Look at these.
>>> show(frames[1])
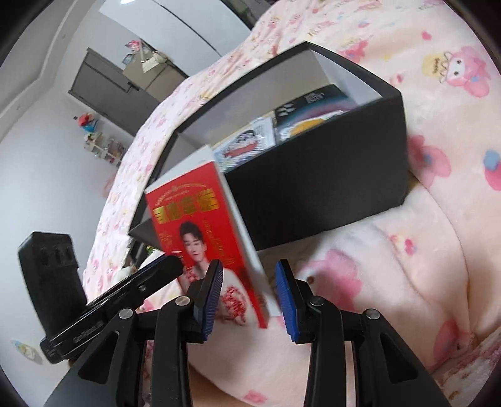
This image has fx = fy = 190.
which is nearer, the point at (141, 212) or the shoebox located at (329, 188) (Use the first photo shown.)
the shoebox located at (329, 188)
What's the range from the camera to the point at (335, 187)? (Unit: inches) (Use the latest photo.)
4.9 inches
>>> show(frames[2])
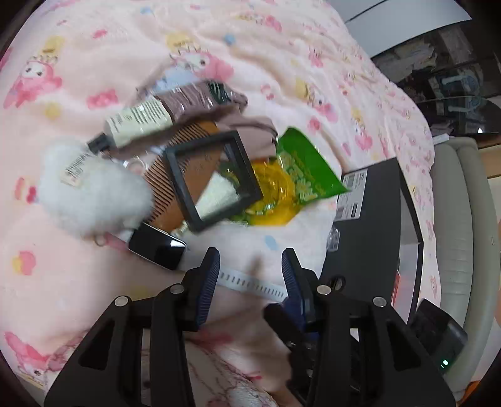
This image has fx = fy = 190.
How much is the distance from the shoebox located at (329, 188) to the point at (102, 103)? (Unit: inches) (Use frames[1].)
128.0 inches
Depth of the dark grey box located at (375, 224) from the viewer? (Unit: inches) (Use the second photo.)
8.1 inches
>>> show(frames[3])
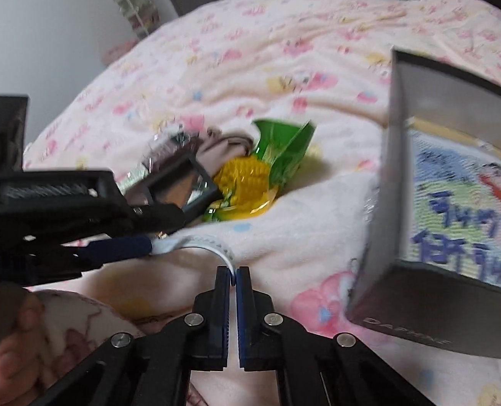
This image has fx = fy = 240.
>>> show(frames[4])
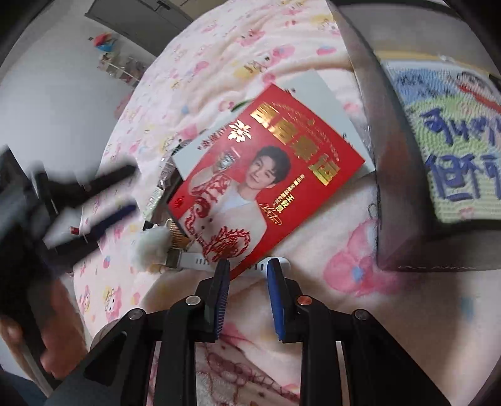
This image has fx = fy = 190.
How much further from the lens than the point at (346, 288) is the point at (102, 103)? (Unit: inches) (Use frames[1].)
69.0 inches
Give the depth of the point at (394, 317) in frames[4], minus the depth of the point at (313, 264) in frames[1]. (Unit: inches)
-2.6 inches
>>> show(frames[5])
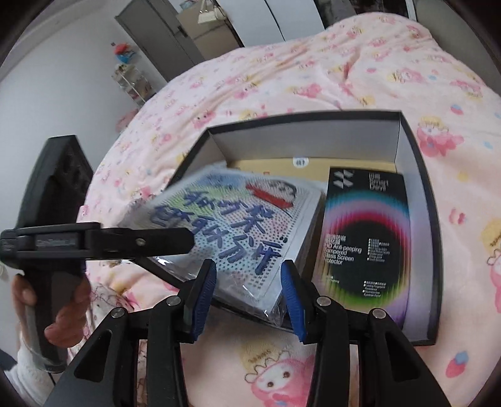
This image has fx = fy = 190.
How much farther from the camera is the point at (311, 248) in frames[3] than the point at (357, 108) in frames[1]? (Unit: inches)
3.9 inches
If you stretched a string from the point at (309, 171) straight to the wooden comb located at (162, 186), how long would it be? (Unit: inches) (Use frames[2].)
6.0 inches
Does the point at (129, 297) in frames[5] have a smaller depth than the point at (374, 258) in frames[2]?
nope
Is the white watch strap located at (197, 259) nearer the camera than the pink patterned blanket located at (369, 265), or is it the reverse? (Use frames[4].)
the pink patterned blanket
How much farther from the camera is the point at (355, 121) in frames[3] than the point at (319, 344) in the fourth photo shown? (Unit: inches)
8.0 inches
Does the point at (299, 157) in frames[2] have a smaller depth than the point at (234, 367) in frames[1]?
nope
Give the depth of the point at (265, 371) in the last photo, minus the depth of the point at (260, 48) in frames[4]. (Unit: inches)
-4.2 inches
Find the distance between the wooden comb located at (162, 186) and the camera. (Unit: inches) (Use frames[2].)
5.4 inches
